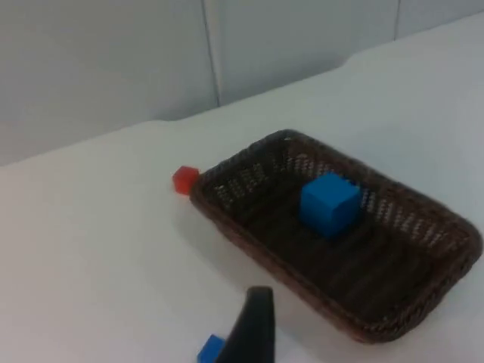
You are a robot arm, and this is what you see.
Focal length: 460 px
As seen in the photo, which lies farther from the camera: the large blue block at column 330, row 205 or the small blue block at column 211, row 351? the large blue block
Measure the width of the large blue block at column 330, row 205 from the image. about 7.6 cm
